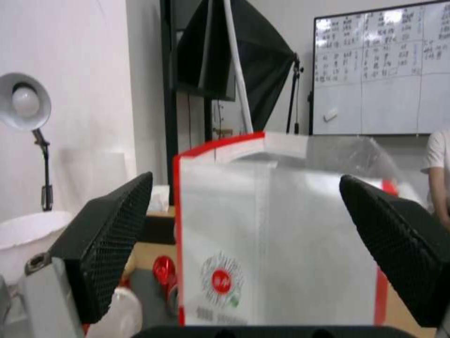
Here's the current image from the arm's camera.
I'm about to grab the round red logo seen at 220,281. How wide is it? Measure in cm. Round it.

Approx. 2cm.

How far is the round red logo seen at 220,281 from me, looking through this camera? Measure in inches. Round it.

Approx. 9in.

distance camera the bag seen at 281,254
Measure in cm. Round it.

Approx. 20cm.

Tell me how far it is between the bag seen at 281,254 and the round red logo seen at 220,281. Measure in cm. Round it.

Approx. 6cm.

